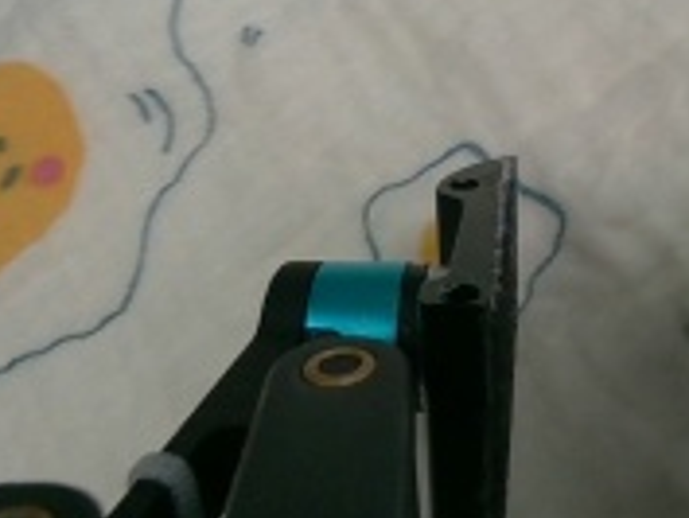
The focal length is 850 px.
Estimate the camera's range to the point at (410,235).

4.8 inches

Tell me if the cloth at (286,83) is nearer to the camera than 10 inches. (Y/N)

Y

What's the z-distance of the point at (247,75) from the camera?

5.6 inches

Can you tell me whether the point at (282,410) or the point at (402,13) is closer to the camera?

the point at (282,410)

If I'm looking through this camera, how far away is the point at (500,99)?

4.9 inches

